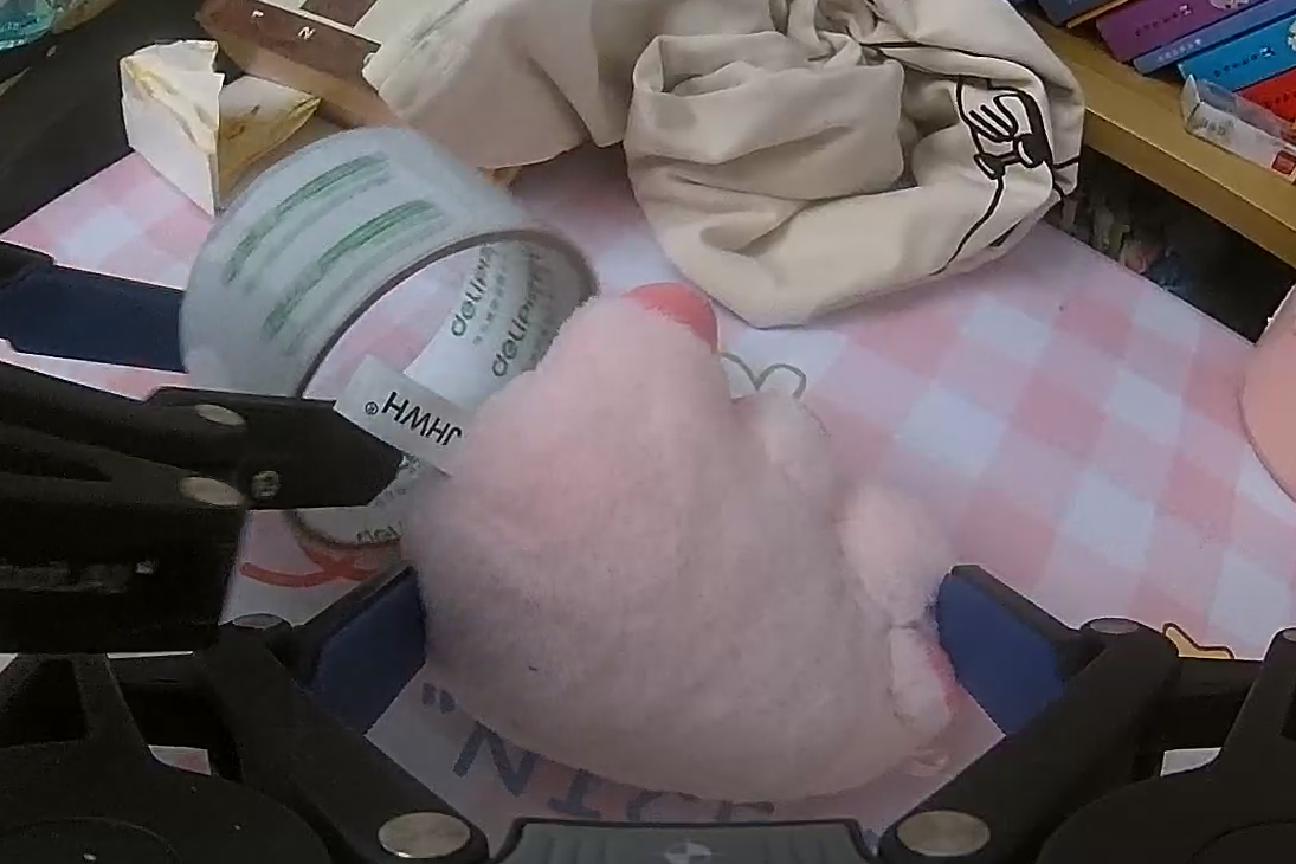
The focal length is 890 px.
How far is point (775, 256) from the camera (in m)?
0.270
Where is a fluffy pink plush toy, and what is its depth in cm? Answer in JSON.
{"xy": [662, 586], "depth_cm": 11.5}
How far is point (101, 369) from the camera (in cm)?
22.0
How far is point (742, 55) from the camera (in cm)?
24.9
